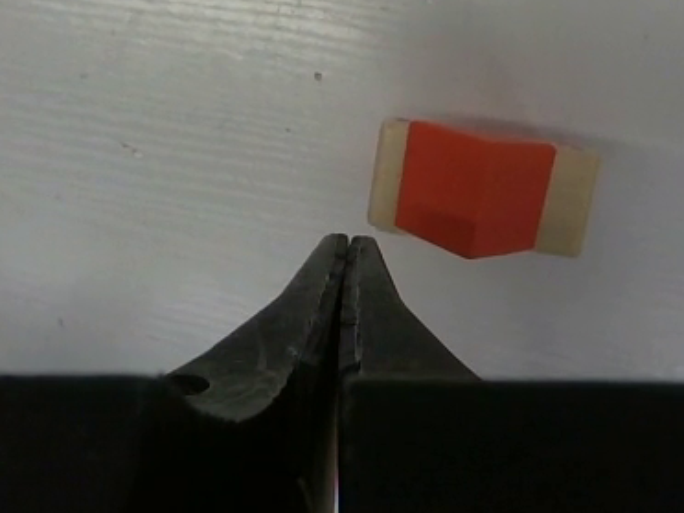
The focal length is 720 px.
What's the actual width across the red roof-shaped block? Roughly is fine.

4 centimetres.

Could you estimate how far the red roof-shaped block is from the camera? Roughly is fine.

18 centimetres.

